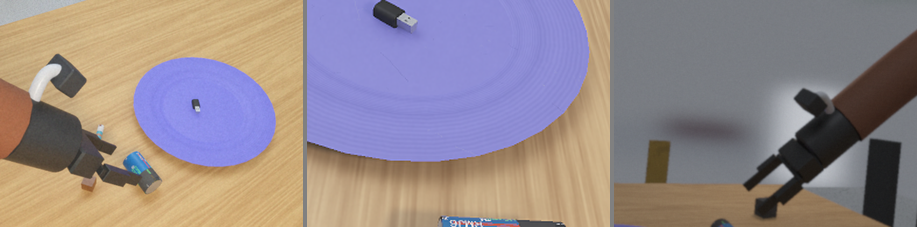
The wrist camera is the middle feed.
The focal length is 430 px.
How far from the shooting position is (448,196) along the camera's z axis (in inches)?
9.31

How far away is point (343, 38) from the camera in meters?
0.294

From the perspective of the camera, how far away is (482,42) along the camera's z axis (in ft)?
1.038

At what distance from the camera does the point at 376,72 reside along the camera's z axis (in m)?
0.280

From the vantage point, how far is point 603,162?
26.9 centimetres

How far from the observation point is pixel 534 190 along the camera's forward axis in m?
0.248

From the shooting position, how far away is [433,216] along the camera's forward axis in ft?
0.746
